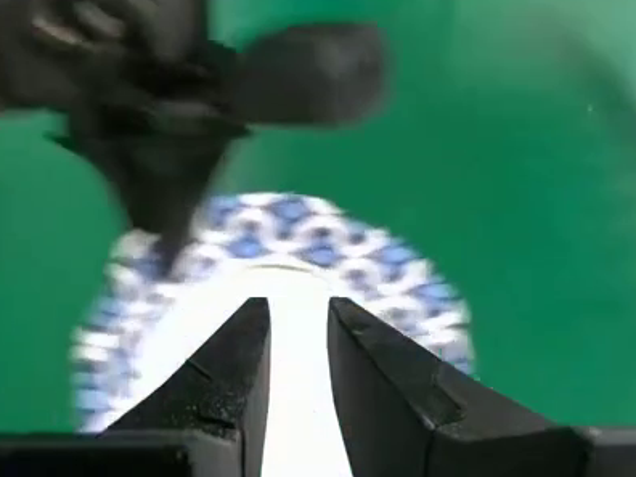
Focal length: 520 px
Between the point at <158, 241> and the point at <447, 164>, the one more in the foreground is the point at <158, 241>.
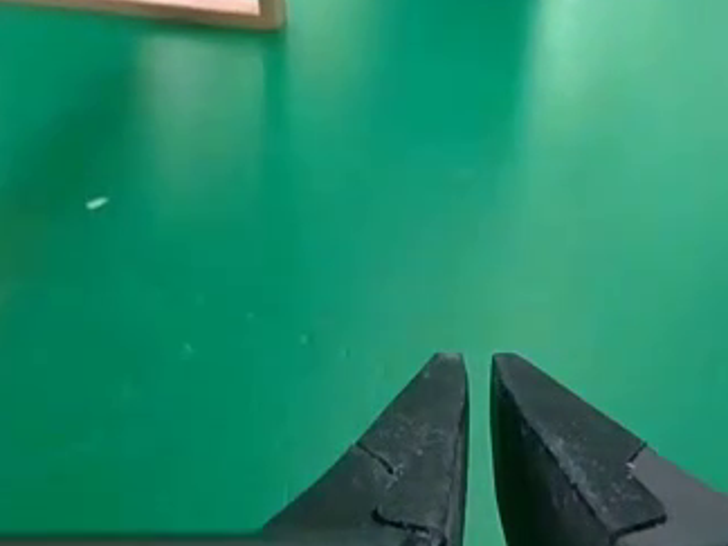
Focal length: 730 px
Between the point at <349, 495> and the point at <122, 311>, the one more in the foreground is the point at <349, 495>.
